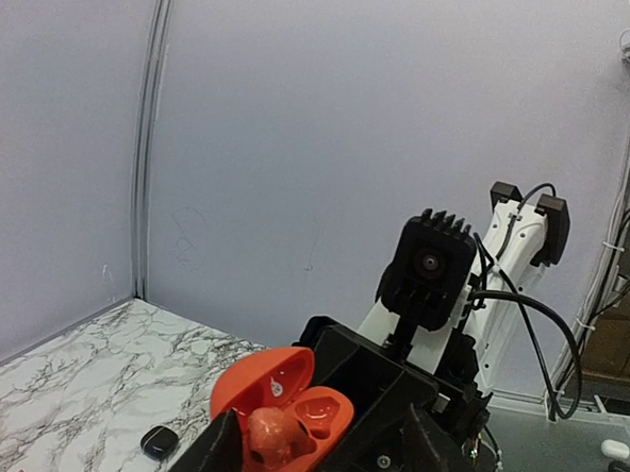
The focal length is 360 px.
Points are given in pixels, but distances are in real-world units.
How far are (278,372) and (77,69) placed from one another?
741 millimetres

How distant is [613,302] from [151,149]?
3.460 feet

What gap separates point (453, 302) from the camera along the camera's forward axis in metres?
0.158

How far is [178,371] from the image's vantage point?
592 mm

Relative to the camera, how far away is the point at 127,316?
73.3cm

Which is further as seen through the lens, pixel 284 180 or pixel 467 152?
pixel 284 180

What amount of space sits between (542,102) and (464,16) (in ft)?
0.680

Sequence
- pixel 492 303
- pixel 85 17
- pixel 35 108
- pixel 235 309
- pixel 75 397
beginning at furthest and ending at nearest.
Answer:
1. pixel 235 309
2. pixel 85 17
3. pixel 35 108
4. pixel 75 397
5. pixel 492 303

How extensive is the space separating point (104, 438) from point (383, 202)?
0.610 m

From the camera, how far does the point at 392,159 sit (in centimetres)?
63.0

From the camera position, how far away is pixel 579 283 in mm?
551

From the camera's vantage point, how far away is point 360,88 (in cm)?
62.0

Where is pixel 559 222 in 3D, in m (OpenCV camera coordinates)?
(0.275, -0.016, 0.341)

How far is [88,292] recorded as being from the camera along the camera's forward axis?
0.710 metres

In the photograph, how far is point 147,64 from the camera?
0.729m

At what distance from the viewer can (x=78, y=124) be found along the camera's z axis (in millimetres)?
600

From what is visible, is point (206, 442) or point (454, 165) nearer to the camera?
point (206, 442)

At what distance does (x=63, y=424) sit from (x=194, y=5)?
0.873m

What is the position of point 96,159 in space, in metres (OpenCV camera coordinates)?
(-0.473, -0.166, 0.669)

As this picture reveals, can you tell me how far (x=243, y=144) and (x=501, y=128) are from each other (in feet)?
1.647

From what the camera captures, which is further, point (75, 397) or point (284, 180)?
point (284, 180)

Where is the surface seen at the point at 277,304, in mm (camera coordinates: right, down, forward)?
(-82, 148, 765)

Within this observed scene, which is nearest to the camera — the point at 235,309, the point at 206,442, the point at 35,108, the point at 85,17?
the point at 206,442
